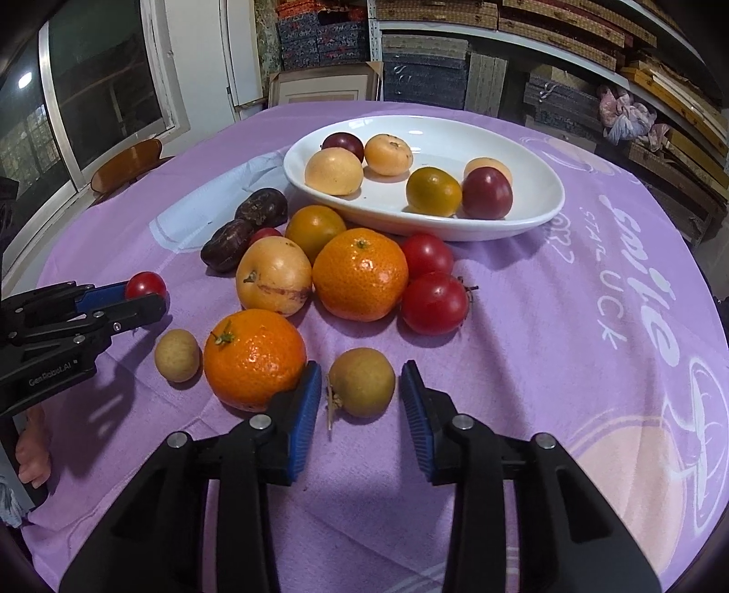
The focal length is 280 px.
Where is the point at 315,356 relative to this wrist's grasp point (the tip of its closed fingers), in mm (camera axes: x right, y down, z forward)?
(-23, -8, 8)

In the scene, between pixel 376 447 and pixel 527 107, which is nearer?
pixel 376 447

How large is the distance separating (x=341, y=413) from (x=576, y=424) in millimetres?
122

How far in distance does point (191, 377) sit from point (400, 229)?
0.145m

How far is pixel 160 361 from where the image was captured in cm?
11.7

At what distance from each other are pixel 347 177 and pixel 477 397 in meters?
0.173

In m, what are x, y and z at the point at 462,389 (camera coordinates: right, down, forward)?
(0.050, 0.043, 0.124)

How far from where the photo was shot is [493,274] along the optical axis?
0.547 ft

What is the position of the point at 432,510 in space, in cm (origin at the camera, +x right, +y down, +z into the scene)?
(3.0, 8.7, 8.9)

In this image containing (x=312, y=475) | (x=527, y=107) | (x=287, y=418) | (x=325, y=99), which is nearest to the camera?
(x=287, y=418)

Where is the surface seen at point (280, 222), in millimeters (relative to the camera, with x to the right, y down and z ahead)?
(-61, -60, 205)

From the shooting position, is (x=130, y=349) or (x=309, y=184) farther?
(x=309, y=184)

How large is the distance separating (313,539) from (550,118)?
1.400m

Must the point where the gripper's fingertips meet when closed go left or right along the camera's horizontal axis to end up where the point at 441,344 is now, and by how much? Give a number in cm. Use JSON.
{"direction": "right", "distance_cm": 4.2}

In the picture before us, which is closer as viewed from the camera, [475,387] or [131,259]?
[475,387]

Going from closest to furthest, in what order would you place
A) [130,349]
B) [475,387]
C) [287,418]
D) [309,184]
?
[287,418] → [475,387] → [130,349] → [309,184]

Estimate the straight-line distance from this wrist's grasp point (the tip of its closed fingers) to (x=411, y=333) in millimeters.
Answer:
36

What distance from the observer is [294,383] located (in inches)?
4.18

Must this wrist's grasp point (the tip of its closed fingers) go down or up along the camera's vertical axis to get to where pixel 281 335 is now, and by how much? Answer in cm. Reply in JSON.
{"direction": "up", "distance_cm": 2.2}

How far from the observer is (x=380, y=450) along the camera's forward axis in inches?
4.27

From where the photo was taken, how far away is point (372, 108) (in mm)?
488

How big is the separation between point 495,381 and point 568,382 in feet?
0.162

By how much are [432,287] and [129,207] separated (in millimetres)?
448

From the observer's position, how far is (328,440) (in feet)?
0.368

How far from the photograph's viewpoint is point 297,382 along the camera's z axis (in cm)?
10.8

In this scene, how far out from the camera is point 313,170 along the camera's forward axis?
0.649 feet

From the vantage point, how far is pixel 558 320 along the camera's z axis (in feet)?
0.465
